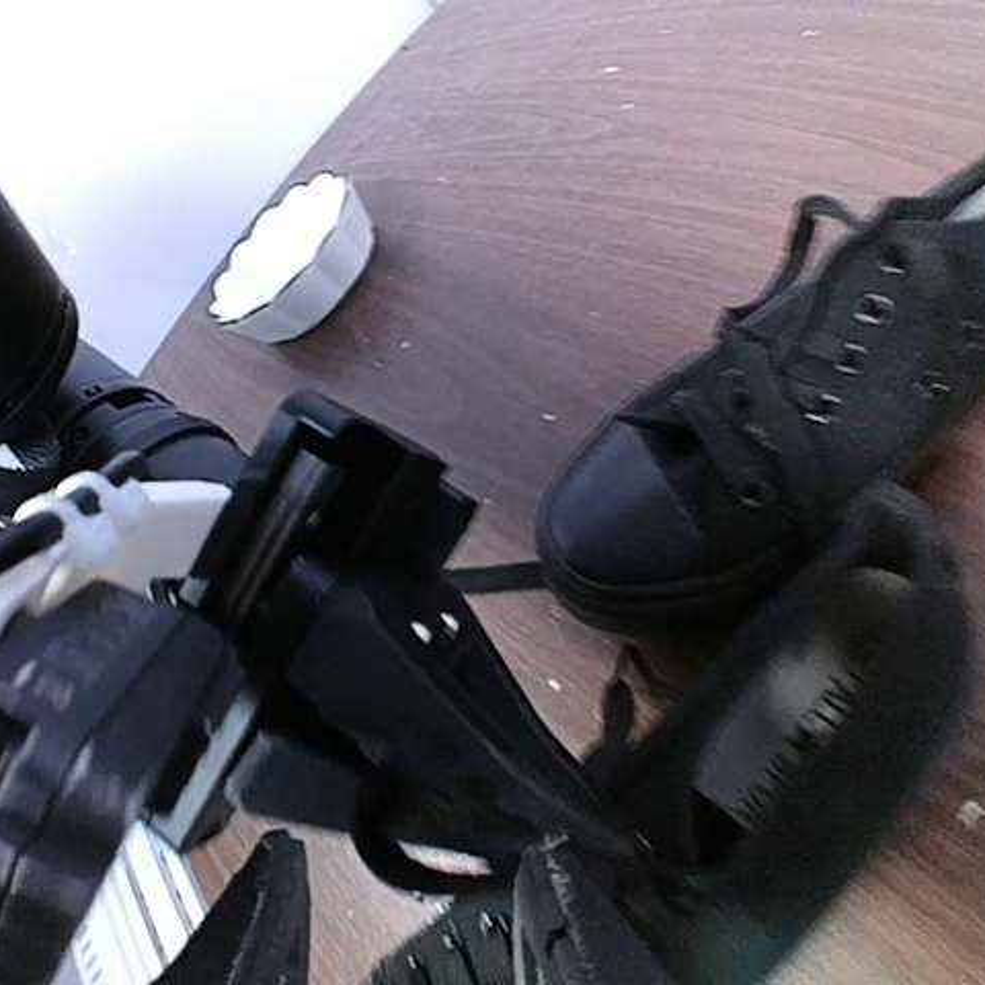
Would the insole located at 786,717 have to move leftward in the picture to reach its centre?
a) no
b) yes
b)
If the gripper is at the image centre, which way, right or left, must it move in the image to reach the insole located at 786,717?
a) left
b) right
b)
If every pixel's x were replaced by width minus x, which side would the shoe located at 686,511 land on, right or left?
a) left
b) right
a)
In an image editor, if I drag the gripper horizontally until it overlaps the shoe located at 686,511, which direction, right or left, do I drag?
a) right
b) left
a)
